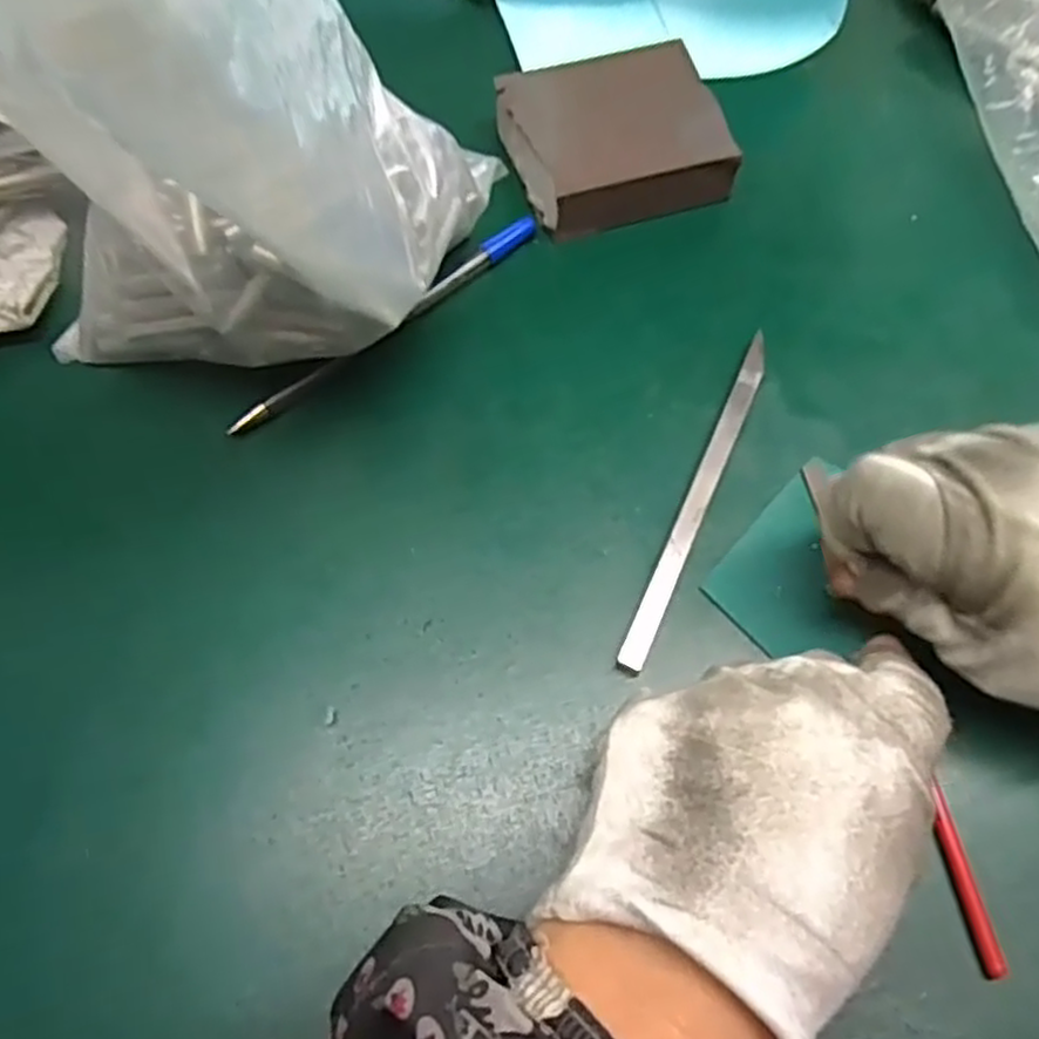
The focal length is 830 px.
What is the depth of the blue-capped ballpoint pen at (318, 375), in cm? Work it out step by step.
Opposite edges: (235, 435), (535, 221)
Actual size across the line of sight ≈ 14.0 cm
Size in the image = √((535 - 235)² + (435 - 221)²) = 369 px
Distance from the camera = focal length × actual size / size in the image = 830 × 14.0 / 369 = 31.5 cm
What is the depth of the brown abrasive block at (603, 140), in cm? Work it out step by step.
Opposite edges: (510, 159), (723, 112)
Actual size across the line of sight ≈ 8.8 cm
Size in the image = √((723 - 510)² + (159 - 112)²) = 218 px
Distance from the camera = focal length × actual size / size in the image = 830 × 8.8 / 218 = 33.5 cm
